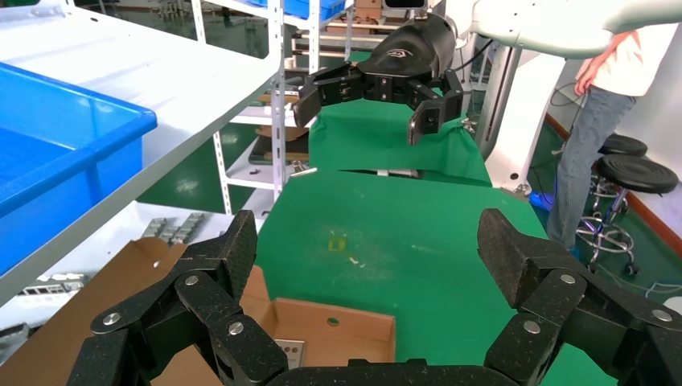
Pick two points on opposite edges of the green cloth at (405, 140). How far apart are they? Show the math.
Actual size ≈ 62.7 cm
Endpoints: (311, 131), (477, 148)
Size in the image = √((477 − 311)² + (148 − 131)²) = 167 px
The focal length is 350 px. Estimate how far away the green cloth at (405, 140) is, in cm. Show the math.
Distance = focal length × actual size / size in the image = 350 × 62.7 / 167 = 131.4 cm
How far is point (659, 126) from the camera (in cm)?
215.6
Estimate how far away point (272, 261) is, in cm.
63.3
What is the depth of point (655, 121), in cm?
218.9
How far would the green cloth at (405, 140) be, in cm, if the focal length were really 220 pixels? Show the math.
Distance = focal length × actual size / size in the image = 220 × 62.7 / 167 = 82.6 cm
